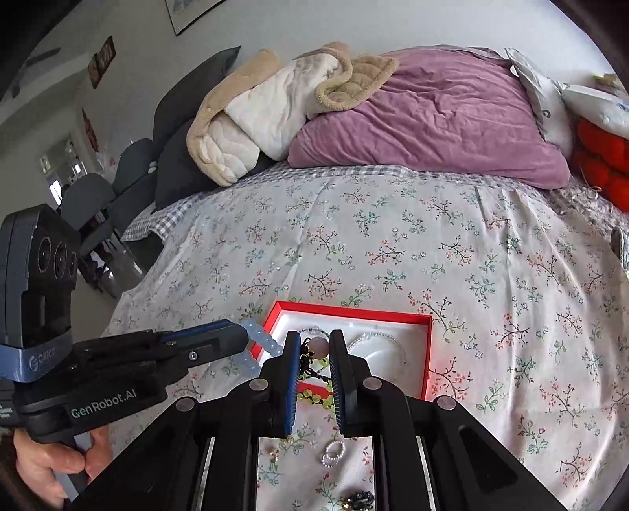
How far does the spot at (230, 344) lie from the point of view of this shot? Don't use digits. Five inches.
Which is farther away in this picture, the spot at (125, 236) or the spot at (435, 353)? The spot at (125, 236).
Please tell me the depth of the spot at (370, 393) as seen from the camera. Don't use digits. Three inches.
